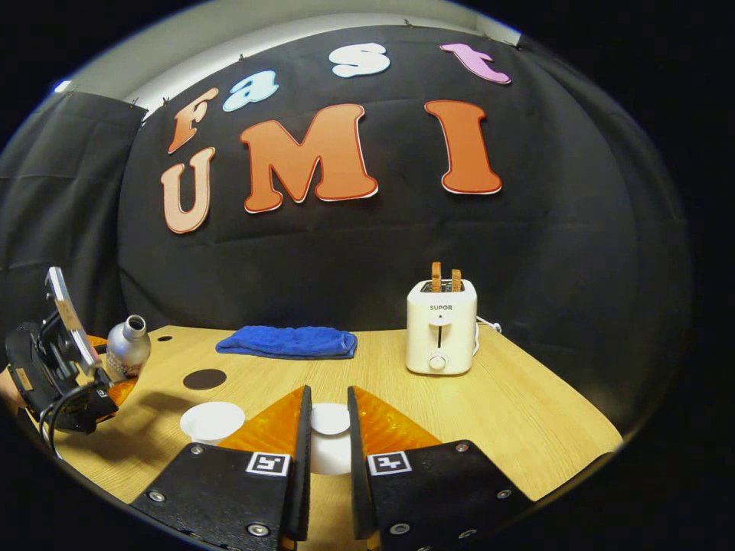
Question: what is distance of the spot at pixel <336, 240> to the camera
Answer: around 599 millimeters

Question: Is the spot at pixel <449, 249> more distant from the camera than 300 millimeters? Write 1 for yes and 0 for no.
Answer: 1

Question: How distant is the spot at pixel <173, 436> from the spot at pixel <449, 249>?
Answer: around 673 millimeters

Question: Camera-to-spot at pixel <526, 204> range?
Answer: around 467 millimeters

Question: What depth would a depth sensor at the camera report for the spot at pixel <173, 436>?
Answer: around 182 millimeters

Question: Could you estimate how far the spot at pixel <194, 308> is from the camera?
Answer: around 691 millimeters

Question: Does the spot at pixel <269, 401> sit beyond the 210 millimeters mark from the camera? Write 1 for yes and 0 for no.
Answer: 1

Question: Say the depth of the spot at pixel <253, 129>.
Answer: around 554 millimeters

